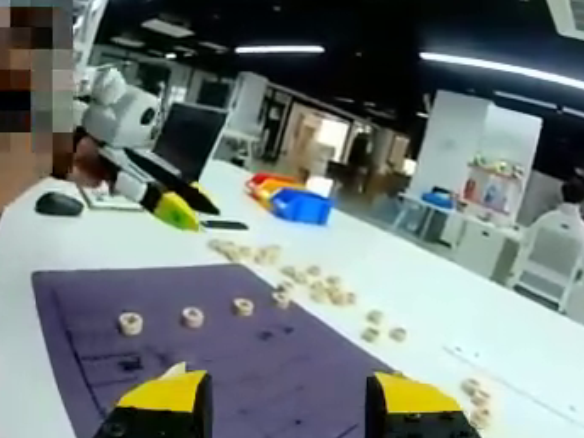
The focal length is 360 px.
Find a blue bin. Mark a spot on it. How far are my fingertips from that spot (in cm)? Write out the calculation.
Where the fingertips would meet: pixel (319, 355), depth ~ 12.8 cm
Blue bin: pixel (292, 206), depth ~ 105.4 cm
Ahead = object depth - fingertip depth = 105.4 - 12.8 = 92.6 cm
Right of the fingertips ~ -0.1 cm
Down from the fingertips ~ -6.4 cm
Straight-line distance = sqrt(ahead**2 + right**2 + down**2) = sqrt(92.6**2 + (-0.1)**2 + (-6.4)**2) = 92.8 cm
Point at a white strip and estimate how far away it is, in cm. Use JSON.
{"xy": [511, 70], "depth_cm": 321.2}
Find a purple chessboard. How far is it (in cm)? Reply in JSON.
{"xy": [289, 377], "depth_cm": 36.0}
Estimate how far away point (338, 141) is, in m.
5.31
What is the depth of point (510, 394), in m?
0.39
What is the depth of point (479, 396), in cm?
36.7
